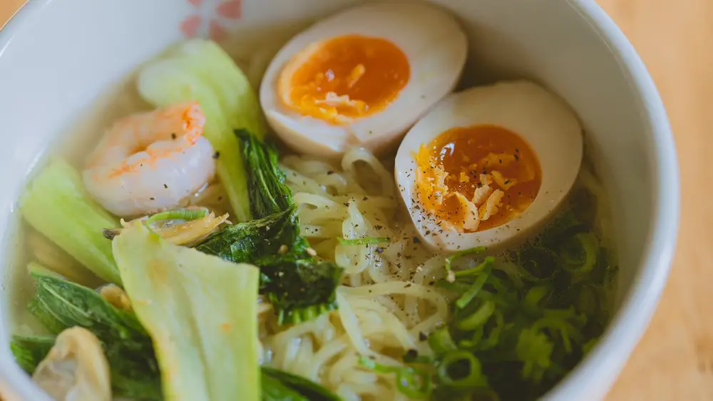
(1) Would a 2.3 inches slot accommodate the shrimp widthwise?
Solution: Yes.
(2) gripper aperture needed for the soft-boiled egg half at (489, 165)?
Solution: 1.7 inches.
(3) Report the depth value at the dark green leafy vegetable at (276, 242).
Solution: 10.0 inches.
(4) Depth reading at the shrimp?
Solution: 10.6 inches.
